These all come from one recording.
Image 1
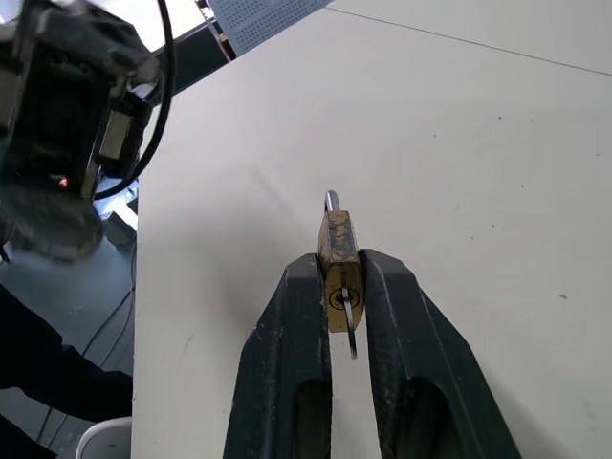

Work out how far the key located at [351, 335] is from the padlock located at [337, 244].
24 millimetres

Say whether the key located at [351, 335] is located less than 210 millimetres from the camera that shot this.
yes

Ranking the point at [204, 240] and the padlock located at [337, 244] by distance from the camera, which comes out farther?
the point at [204, 240]

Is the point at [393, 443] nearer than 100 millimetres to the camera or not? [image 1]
yes

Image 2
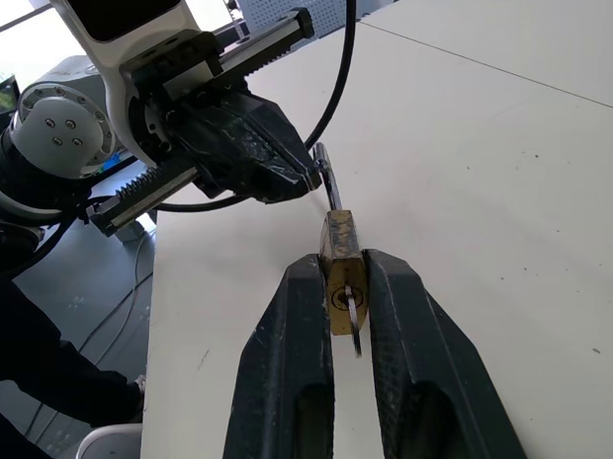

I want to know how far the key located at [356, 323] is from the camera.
91 millimetres

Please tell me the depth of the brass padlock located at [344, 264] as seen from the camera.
91 millimetres

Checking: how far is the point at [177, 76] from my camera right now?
153 millimetres

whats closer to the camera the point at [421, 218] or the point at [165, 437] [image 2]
the point at [165, 437]

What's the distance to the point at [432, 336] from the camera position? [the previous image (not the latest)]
66 millimetres

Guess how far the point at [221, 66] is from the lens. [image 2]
163 millimetres

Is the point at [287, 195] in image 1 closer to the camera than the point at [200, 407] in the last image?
no

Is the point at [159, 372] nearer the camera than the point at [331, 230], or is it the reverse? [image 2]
the point at [331, 230]

